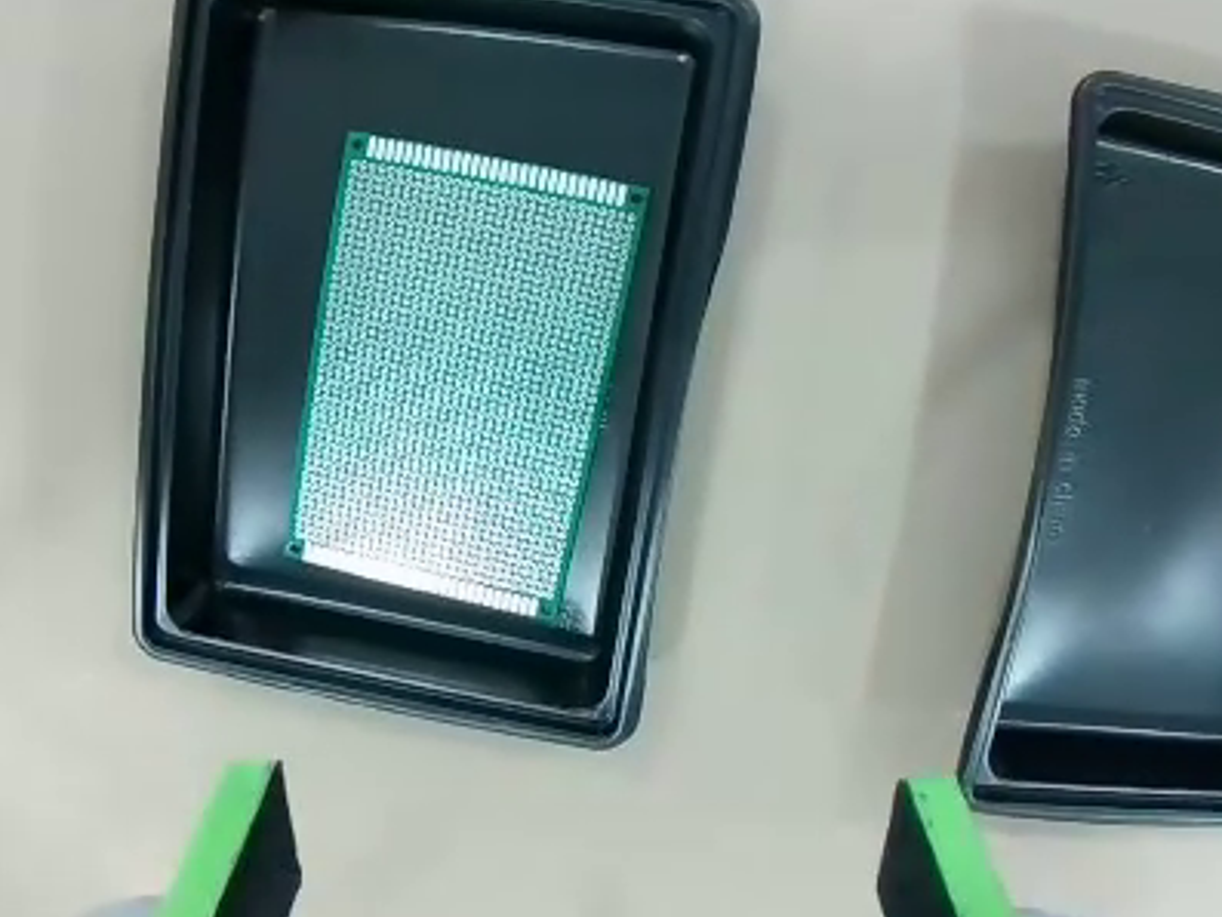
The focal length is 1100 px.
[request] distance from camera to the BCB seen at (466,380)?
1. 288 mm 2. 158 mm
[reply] 1. 288 mm
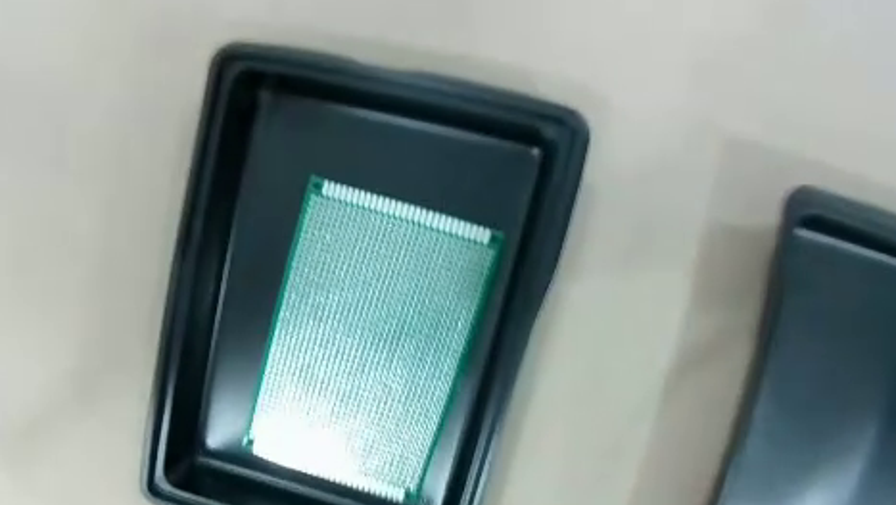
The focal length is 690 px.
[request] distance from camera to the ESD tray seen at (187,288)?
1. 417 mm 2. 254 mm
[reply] 2. 254 mm
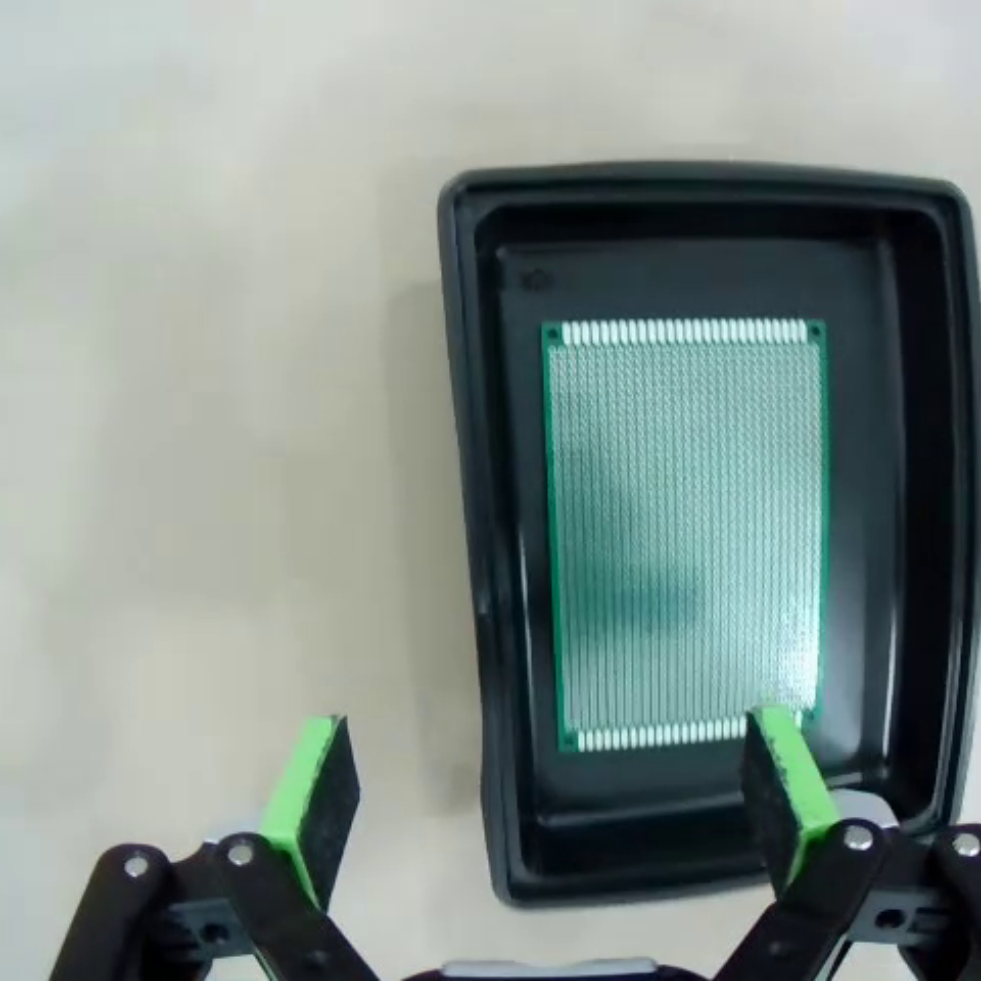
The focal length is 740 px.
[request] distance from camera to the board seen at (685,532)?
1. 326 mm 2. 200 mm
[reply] 2. 200 mm
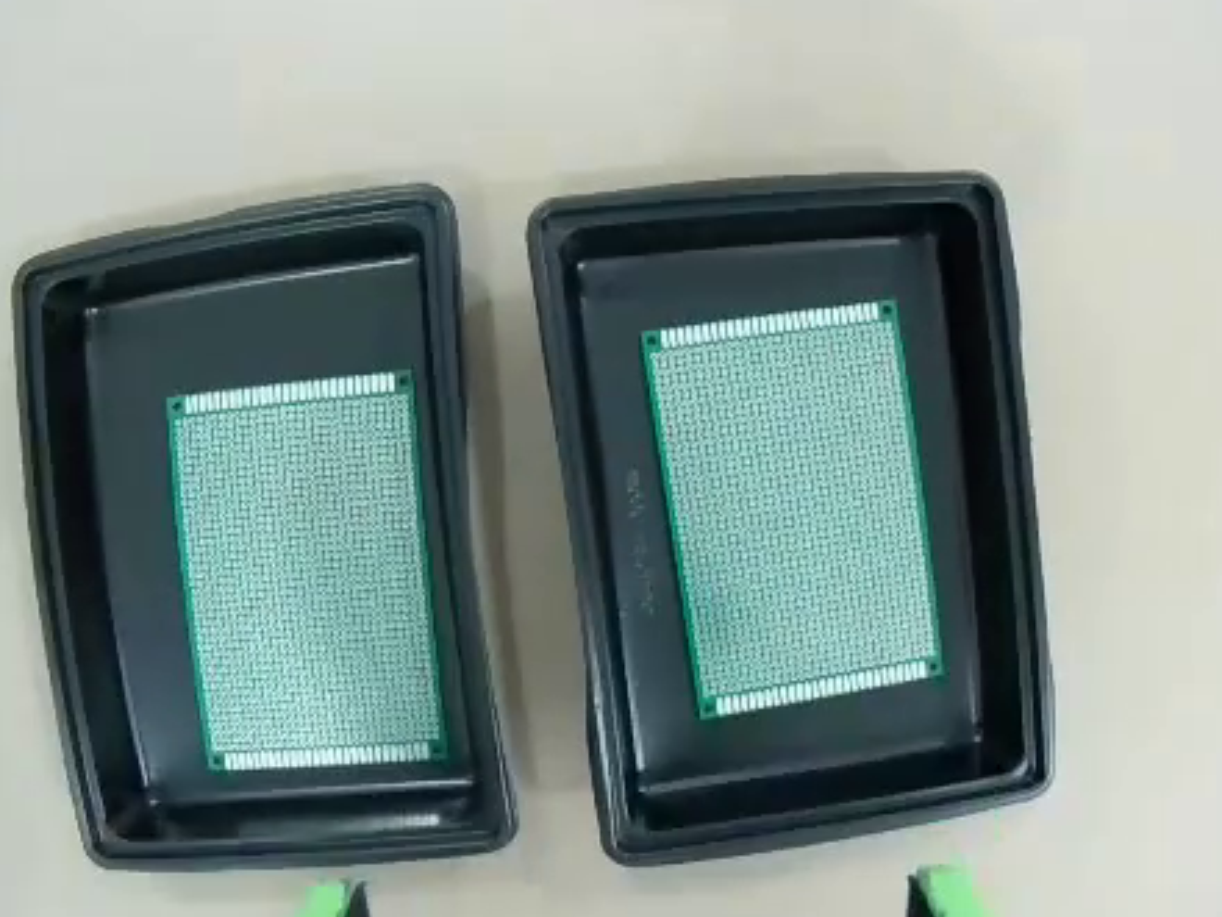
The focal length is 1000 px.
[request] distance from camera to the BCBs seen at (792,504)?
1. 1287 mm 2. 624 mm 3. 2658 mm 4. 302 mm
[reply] 4. 302 mm
